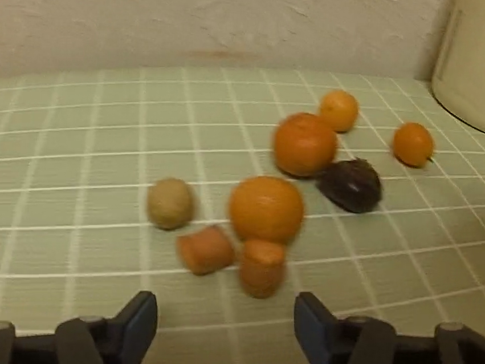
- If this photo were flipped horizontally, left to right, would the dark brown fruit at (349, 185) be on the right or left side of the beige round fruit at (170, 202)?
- Left
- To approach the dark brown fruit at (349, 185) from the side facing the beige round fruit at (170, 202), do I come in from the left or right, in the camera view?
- Left
